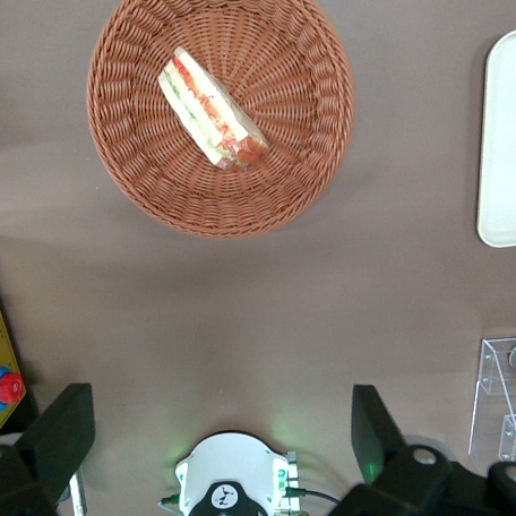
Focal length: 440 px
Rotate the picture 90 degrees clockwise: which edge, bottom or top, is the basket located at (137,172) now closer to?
top
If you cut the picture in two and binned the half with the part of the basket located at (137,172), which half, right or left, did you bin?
left
